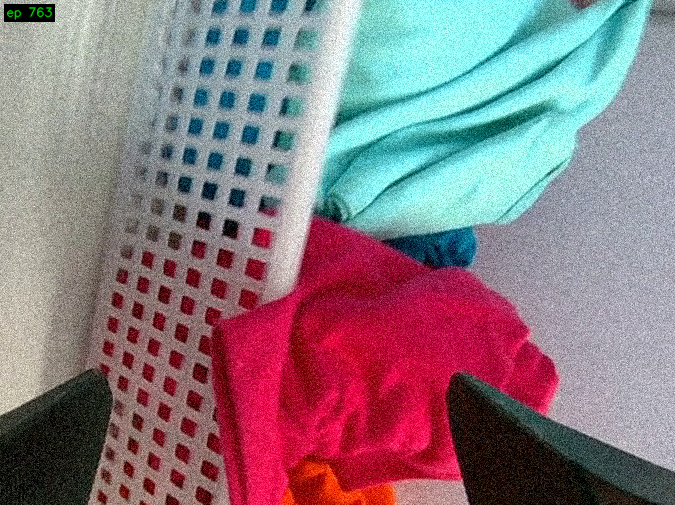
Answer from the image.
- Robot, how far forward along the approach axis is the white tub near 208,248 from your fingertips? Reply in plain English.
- About 64 mm, forward only.
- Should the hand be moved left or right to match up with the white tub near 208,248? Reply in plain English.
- From what I can see, left.
